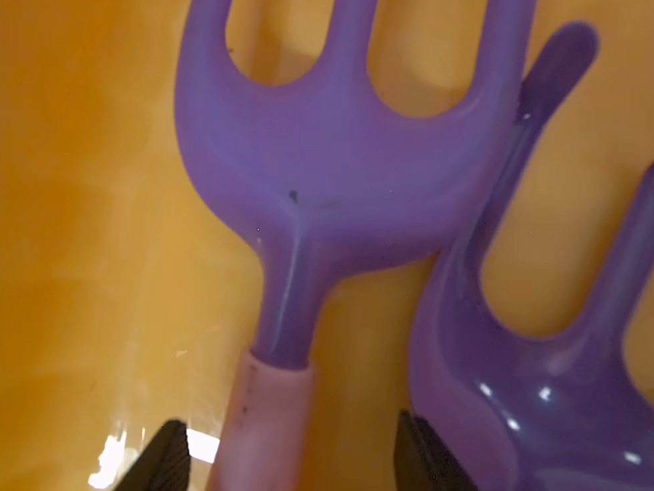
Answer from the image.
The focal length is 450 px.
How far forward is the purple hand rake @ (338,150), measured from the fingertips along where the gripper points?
About 0.9 inches along the axis.

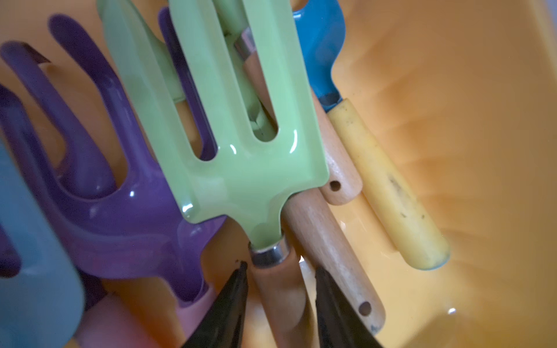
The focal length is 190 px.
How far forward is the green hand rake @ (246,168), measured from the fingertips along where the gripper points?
About 0.4 inches along the axis.

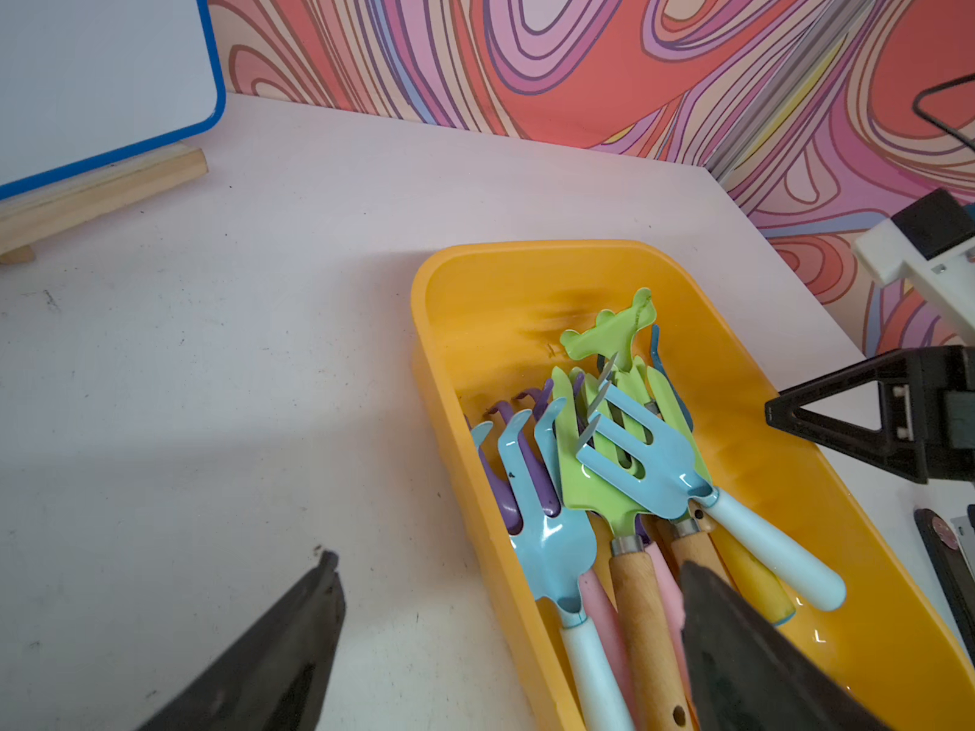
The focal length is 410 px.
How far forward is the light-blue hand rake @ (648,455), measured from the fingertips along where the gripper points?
About 5.7 inches along the axis.

